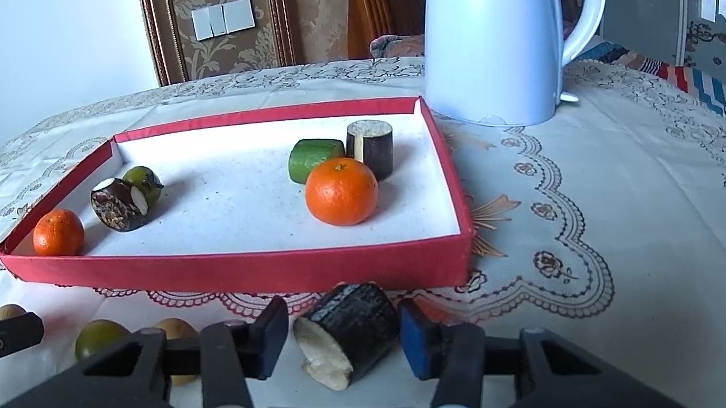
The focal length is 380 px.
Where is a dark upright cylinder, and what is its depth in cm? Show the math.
Position in the image: (368, 148)
Endpoints: (346, 150), (393, 150)
Span in the image = 393 − 346 = 47 px
Physical span ≈ 3.3 cm
Depth = focal length × physical span / span in the image = 380 × 3.3 / 47 = 26.7 cm
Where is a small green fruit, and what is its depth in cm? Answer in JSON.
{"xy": [143, 181], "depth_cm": 26.6}
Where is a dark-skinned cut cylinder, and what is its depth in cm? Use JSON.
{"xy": [353, 335], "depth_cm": 12.2}
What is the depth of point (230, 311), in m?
0.190
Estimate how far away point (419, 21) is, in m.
1.225
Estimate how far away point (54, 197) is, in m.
0.273
